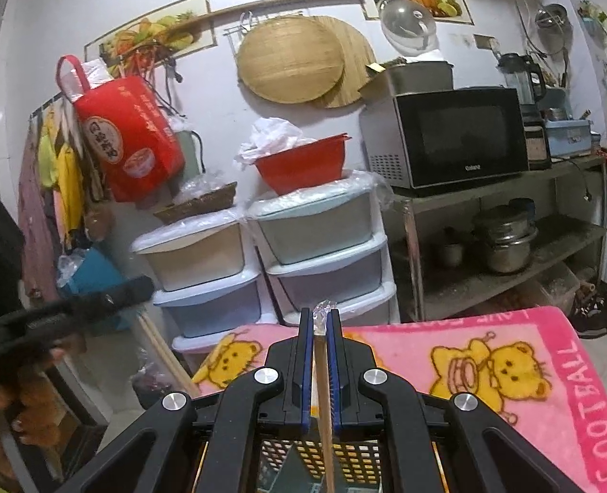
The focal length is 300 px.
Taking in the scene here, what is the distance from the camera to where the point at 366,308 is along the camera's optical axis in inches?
31.99

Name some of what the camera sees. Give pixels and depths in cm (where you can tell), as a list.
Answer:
- microwave [460, 137]: 67.2 cm
- metal rack [553, 246]: 91.5 cm
- wooden chopstick [326, 410]

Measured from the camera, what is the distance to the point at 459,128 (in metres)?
0.665

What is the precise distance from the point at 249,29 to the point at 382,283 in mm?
1032

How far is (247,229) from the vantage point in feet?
2.640

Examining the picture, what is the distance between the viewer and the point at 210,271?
78.8 cm

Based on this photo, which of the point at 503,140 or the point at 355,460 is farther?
the point at 503,140

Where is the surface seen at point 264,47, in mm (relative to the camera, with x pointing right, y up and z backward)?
(-149, 721, -882)

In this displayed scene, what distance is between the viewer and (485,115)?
639 mm

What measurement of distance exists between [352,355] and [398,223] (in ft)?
3.597

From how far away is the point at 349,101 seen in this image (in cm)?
97.5

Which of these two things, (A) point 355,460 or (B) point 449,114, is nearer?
(A) point 355,460

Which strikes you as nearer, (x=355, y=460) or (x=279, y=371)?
(x=279, y=371)

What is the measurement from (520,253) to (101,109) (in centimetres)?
140.6

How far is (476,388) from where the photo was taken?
0.367m

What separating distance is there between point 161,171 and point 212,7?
0.710 meters

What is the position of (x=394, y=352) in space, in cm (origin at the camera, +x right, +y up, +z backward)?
(17.3, -20.6, -52.3)

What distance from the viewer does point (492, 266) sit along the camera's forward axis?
2.902ft
